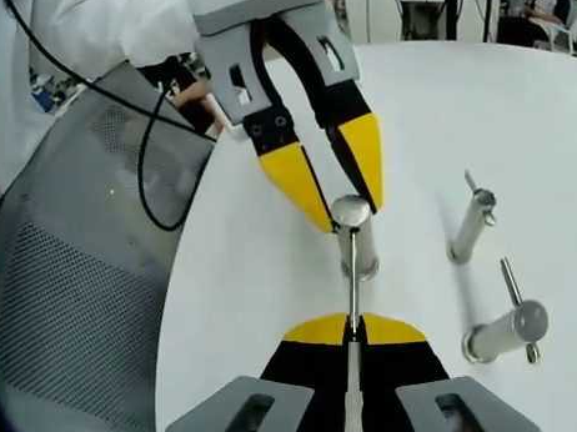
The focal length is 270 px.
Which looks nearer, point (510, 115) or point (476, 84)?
point (510, 115)

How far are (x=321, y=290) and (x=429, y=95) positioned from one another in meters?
0.27

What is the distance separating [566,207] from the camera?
0.437ft

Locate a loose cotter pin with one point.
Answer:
[352,275]

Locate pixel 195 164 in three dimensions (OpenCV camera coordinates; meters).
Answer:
(-0.116, -0.060, 0.305)

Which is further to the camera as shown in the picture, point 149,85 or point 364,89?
point 364,89

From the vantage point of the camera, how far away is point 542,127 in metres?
0.19

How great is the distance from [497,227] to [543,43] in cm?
246.7

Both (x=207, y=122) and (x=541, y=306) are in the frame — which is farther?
(x=207, y=122)

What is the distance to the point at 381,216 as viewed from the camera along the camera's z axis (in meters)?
0.20

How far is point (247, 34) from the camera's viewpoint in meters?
0.12

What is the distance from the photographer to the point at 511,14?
106.4 centimetres

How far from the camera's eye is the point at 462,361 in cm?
11.6

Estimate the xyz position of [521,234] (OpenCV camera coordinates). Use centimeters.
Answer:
(17.4, 1.8, 14.3)

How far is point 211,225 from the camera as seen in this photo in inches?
9.57

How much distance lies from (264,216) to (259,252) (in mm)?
35

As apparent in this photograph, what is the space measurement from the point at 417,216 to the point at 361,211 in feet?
0.29

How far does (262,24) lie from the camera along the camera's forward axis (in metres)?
0.13
